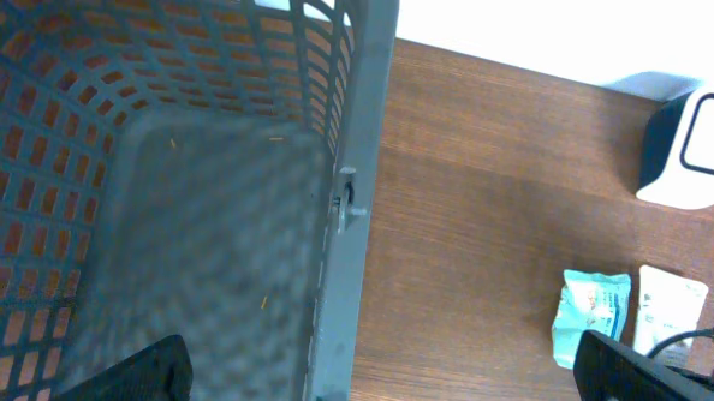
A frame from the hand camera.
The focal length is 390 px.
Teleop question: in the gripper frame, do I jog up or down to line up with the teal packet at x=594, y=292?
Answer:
Down
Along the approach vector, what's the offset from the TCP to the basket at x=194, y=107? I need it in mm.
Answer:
373 millimeters
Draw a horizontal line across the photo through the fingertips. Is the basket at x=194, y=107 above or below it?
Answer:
Above
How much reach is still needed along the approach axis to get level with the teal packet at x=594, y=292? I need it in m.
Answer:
0.286 meters
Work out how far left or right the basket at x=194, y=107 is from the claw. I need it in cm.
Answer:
Left by 21.5 centimeters
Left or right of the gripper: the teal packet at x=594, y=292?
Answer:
Right
